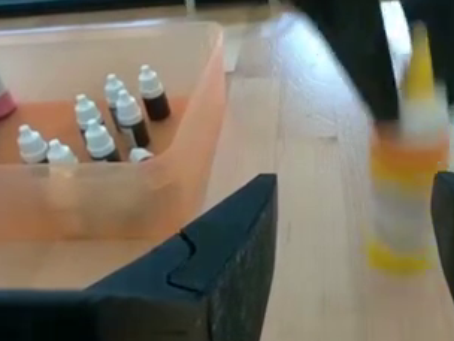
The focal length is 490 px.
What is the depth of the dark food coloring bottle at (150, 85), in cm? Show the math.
Actual size ≈ 4.9 cm
Opposite edges: (144, 64), (161, 120)
Apparent size = sqrt((161 - 144)^2 + (120 - 64)^2) = 59 px
Distance from the camera = focal length * actual size / apparent size = 490 * 4.9 / 59 = 40.7 cm
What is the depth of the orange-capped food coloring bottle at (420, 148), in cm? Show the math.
Actual size ≈ 3.4 cm
Opposite edges: (371, 147), (448, 150)
Apparent size = sqrt((448 - 371)^2 + (150 - 147)^2) = 77 px
Distance from the camera = focal length * actual size / apparent size = 490 * 3.4 / 77 = 21.6 cm
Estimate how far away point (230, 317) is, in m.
0.07
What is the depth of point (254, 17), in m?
0.60
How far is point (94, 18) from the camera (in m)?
0.62
